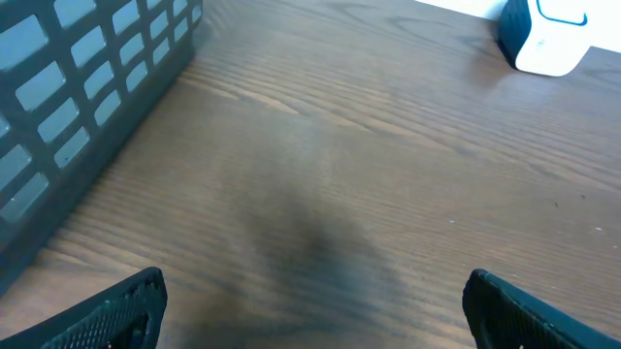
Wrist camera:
Question: In this picture, the tall grey plastic basket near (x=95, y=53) is left of the gripper or right? Reply in plain English.
Answer: left

Question: To aim the TCP right at the tall grey plastic basket, is that up or down in the image? Reply in plain English.
Answer: Go up to aim at the tall grey plastic basket.

